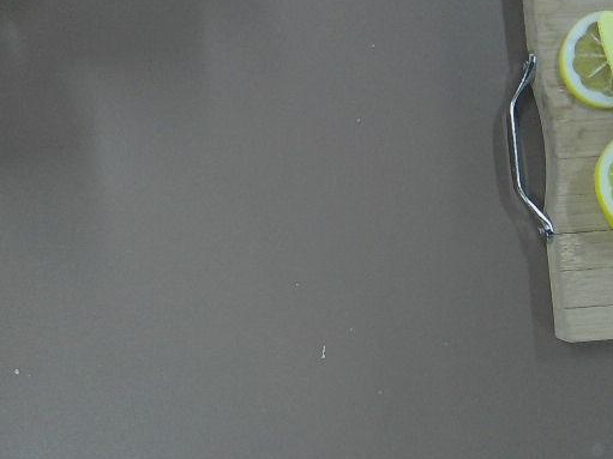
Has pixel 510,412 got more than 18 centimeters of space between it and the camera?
Yes

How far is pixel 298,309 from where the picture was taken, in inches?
Roughly 13.4 inches

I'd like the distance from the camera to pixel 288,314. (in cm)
Roughly 34.1 centimeters

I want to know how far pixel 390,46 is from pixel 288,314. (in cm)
Roughly 17.9 centimeters

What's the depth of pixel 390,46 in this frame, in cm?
Roughly 35.2 centimeters

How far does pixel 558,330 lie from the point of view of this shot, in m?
Roughly 0.333 meters

